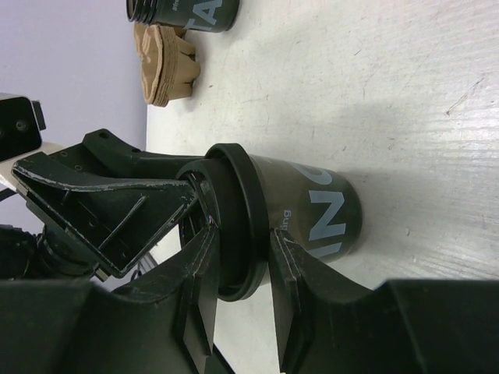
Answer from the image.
The remaining forward travel before the fingers are even with the stiff lid near x=234, y=174 is 2.1 centimeters.
I need to move sideways to line up with the stiff lid near x=234, y=174, and the move is 0.4 centimeters left.
